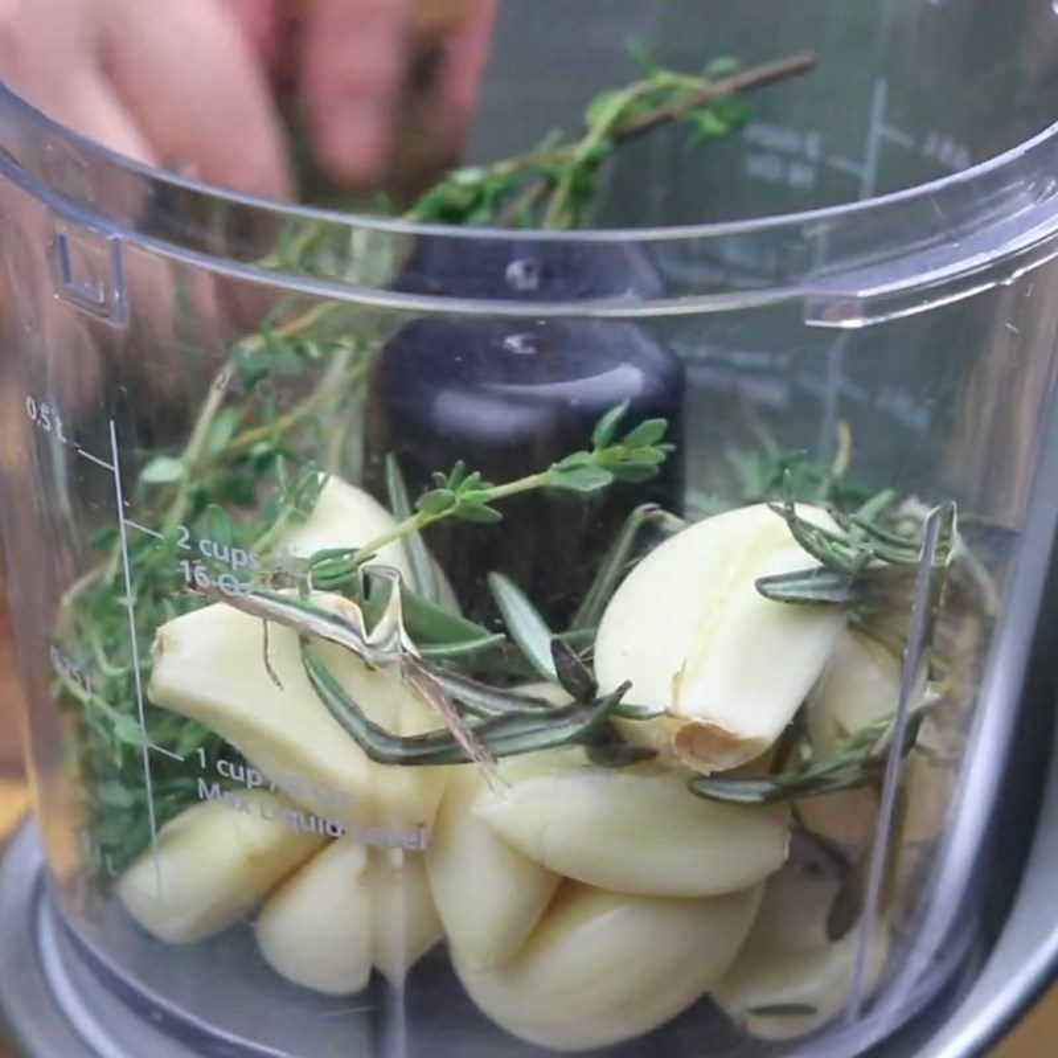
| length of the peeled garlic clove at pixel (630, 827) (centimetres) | 3.4 |
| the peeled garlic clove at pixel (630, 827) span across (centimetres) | 1.4 |
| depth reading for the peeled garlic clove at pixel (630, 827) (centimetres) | 28.6 |
